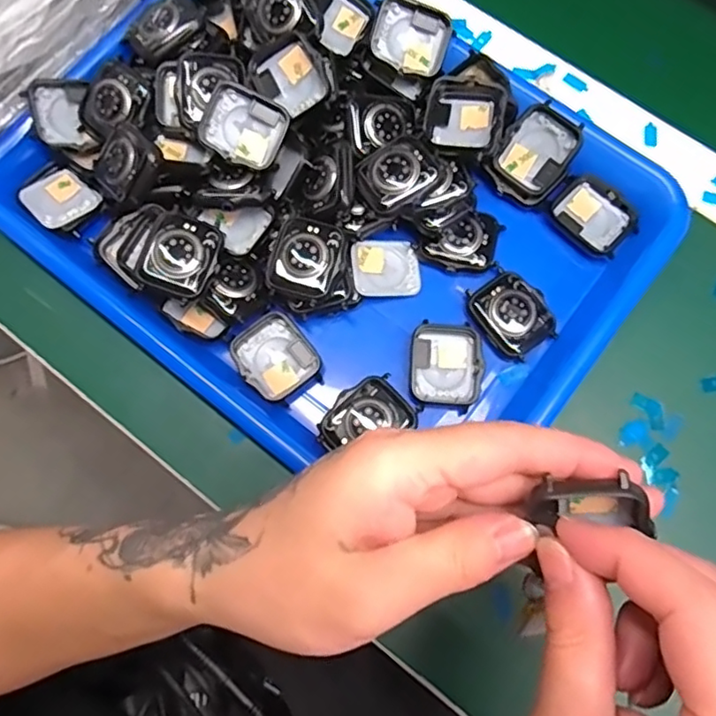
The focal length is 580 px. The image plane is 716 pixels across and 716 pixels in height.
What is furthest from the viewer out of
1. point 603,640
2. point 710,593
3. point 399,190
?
point 399,190

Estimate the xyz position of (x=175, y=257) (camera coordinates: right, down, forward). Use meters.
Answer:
(-0.093, -0.052, 0.297)

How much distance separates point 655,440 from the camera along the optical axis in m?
0.32

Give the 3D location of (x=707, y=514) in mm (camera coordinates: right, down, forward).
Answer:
(182, 81, 308)

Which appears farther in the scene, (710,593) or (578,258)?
(578,258)

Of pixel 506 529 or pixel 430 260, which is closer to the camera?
pixel 506 529

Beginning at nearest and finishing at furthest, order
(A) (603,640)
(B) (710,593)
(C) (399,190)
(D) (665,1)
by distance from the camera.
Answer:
(B) (710,593) → (A) (603,640) → (C) (399,190) → (D) (665,1)

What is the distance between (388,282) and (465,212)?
5.7 cm

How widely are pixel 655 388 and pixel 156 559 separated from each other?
10.53 inches

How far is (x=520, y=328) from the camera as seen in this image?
315 millimetres

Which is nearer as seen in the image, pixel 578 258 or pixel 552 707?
pixel 552 707

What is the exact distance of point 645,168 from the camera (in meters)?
0.32

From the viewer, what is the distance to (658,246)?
0.31 metres

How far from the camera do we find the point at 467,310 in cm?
32.1

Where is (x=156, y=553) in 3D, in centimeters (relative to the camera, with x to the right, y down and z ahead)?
(-7.4, 7.2, 21.7)

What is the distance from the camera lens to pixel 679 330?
33.1cm

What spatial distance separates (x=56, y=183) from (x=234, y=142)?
109 millimetres

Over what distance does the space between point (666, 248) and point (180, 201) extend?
10.39 inches

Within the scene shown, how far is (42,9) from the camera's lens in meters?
0.30

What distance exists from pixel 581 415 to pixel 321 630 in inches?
7.78

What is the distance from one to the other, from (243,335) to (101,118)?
5.89 inches

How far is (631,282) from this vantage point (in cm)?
30.7

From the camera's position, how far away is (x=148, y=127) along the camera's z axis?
327 mm
